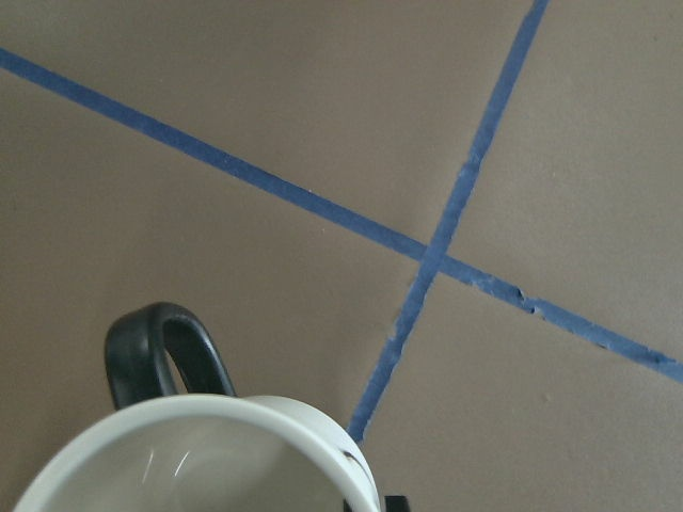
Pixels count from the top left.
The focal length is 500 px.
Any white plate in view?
No
